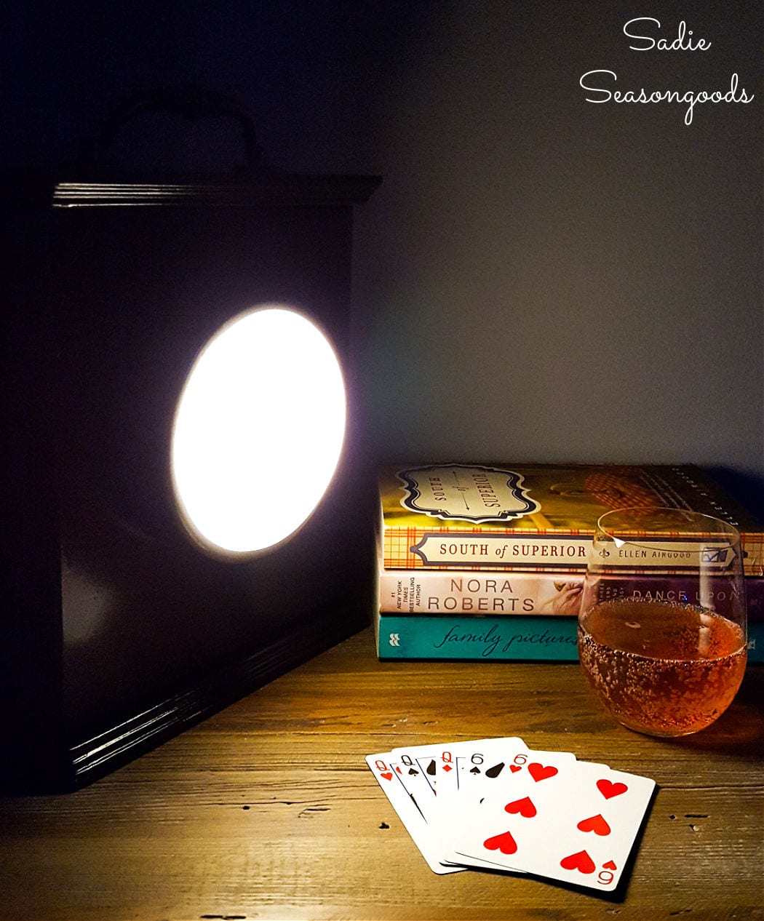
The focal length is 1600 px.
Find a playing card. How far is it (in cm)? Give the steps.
Position in the image: (560, 824)
Endpoints: (455, 839), (645, 810)
Size in pixels = √((645 - 455)² + (839 - 810)²) = 192 px
Actual size ≈ 8.8 cm
Depth = focal length · actual size / size in pixels = 1600 · 8.8 / 192 = 73.3 cm
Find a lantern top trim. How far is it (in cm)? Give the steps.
Position in the image: (221, 191)
Endpoints: (52, 194), (379, 183)
Size in pixels = √((379 - 52)² + (194 - 183)²) = 327 px
Actual size ≈ 15.9 cm
Depth = focal length · actual size / size in pixels = 1600 · 15.9 / 327 = 77.8 cm
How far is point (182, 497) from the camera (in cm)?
78.9
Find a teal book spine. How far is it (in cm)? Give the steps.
Position in the image: (477, 638)
Endpoints: (377, 636), (575, 638)
Size in pixels = √((575 - 377)² + (638 - 636)²) = 198 px
Actual size ≈ 10.8 cm
Depth = focal length · actual size / size in pixels = 1600 · 10.8 / 198 = 87.3 cm
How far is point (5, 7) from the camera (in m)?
0.882
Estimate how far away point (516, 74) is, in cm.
93.7
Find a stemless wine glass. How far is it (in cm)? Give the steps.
Position in the image: (663, 619)
Endpoints: (661, 508), (666, 735)
Size in pixels = √((666 - 661)² + (735 - 508)²) = 227 px
Actual size ≈ 11.3 cm
Depth = focal length · actual size / size in pixels = 1600 · 11.3 / 227 = 79.6 cm
